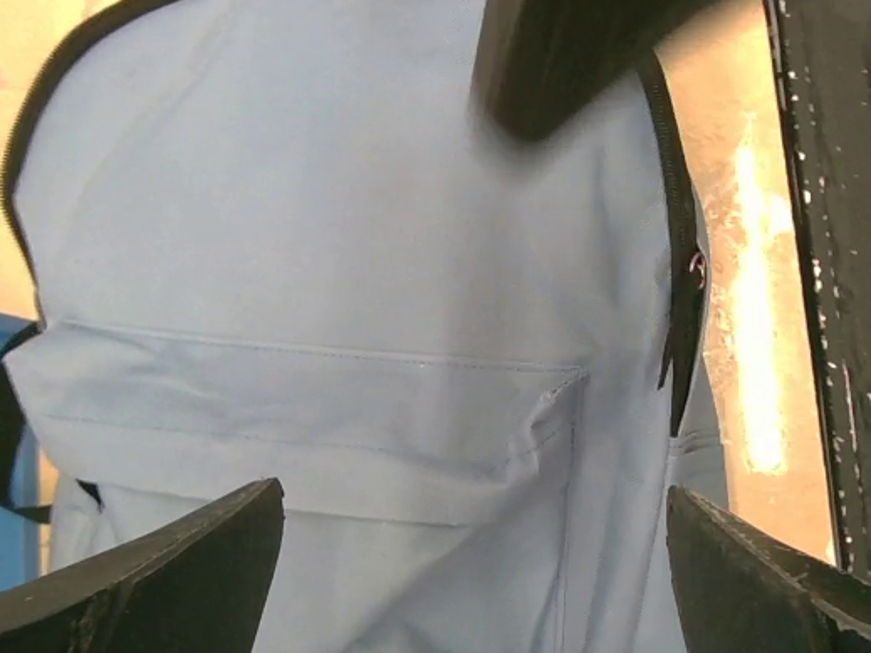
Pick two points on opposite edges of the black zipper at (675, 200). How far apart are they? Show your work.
True size: about 11.9 cm
Opposite edges: (669, 92), (687, 400)
Size in pixels = sqrt((687 - 669)^2 + (400 - 92)^2) = 309 px
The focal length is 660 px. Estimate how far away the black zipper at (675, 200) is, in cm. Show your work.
Distance = focal length * true size / size in pixels = 660 * 11.9 / 309 = 25.4 cm
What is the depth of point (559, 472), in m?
0.246
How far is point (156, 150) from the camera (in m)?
0.277
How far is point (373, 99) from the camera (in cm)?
26.3
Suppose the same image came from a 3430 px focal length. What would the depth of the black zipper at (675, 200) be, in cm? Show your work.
Distance = focal length * true size / size in pixels = 3430 * 11.9 / 309 = 132.1 cm
